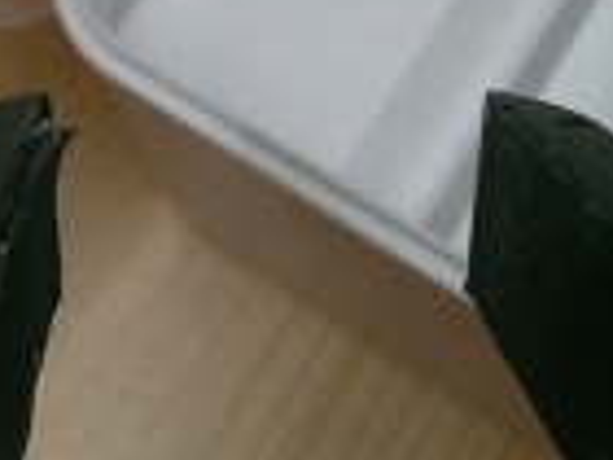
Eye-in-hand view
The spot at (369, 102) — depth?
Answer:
17.9 centimeters.
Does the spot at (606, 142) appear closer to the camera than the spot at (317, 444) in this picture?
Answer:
Yep.
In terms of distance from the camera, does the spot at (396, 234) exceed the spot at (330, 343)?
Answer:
Nope.
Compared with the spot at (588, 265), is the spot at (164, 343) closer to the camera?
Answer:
Nope.
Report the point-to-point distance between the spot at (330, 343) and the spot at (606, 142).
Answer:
18.6 centimeters.
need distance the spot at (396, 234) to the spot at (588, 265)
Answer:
6.7 centimeters.
